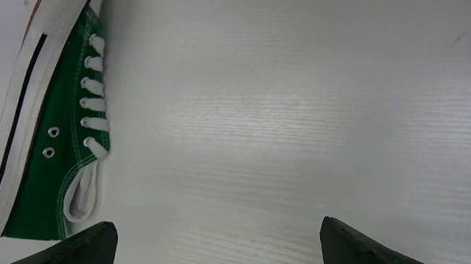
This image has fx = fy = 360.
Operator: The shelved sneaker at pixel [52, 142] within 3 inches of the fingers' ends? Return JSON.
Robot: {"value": false}
